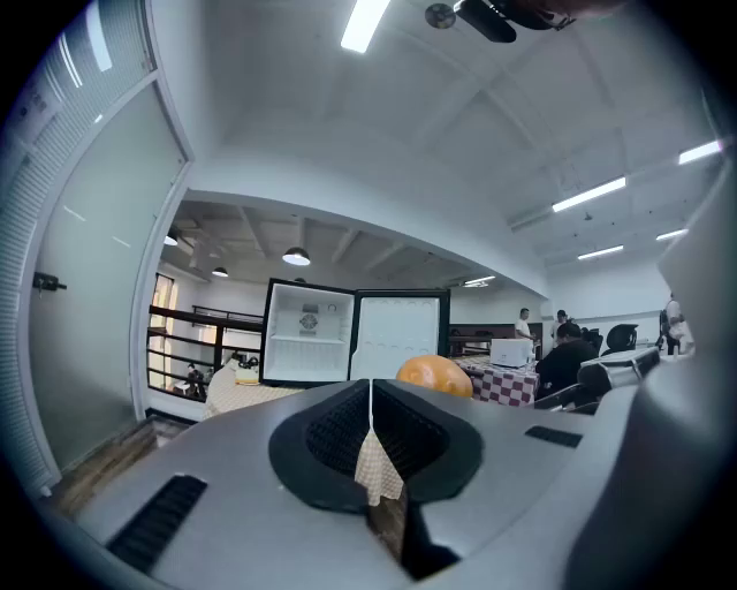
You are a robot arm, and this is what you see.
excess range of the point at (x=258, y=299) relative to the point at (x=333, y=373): 3.723 m
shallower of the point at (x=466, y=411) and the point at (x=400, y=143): The point at (x=466, y=411)
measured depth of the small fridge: 0.809 m
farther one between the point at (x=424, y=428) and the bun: The bun
